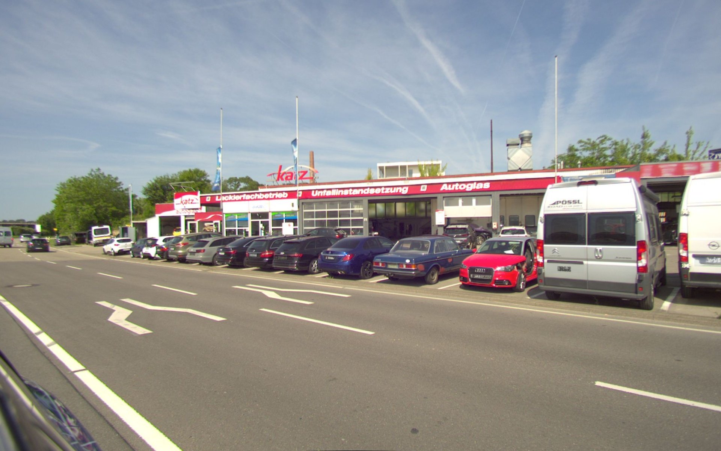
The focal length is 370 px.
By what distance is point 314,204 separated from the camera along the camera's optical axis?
33607 mm

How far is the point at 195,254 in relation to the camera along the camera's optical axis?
19376 millimetres

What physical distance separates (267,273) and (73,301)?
22.6ft

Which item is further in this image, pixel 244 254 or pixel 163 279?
pixel 244 254

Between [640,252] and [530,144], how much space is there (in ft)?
107

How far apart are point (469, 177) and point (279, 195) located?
53.0ft

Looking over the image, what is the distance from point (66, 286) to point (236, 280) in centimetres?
478

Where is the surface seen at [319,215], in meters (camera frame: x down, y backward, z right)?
(-0.83, -34.37, -3.25)

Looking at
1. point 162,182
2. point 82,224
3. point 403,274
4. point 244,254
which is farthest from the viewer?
point 82,224

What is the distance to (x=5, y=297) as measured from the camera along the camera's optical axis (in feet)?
29.0

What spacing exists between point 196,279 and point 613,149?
149 ft

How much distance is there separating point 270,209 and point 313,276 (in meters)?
19.7

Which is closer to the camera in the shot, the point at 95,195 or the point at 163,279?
the point at 163,279

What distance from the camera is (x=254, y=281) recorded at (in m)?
12.4

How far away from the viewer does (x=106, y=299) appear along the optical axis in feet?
28.4

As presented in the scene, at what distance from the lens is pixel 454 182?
26.5 m

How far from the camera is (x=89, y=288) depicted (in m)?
10.6

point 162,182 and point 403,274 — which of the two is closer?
point 403,274

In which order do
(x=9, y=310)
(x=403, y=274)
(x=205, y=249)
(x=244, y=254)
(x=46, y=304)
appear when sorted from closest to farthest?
(x=9, y=310)
(x=46, y=304)
(x=403, y=274)
(x=244, y=254)
(x=205, y=249)

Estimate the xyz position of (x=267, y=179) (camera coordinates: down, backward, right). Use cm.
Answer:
(-444, -3852, -904)

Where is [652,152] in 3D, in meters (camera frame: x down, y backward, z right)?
(-7.20, -38.76, 30.81)

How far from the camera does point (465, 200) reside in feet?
105

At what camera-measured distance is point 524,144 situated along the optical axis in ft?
120
